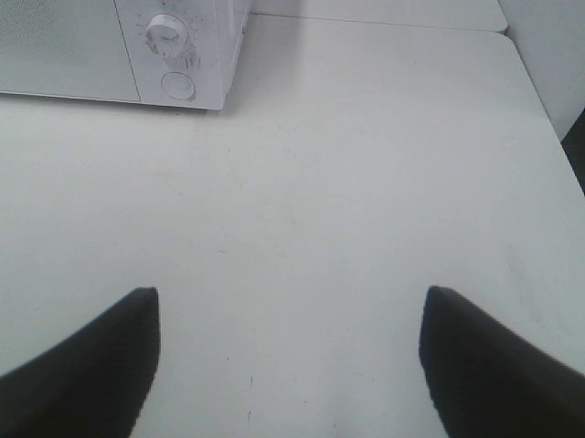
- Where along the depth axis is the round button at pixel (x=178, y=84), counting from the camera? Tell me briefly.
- Around 19.4 inches.
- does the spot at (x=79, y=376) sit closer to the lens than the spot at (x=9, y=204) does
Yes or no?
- yes
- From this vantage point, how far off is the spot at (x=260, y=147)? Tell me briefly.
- About 19.8 inches.
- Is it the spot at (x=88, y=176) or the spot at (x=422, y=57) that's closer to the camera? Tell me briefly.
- The nearer one is the spot at (x=88, y=176).
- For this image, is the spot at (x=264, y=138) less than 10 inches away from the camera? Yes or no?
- no
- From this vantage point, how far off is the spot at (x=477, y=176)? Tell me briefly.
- Somewhere near 19.4 inches.
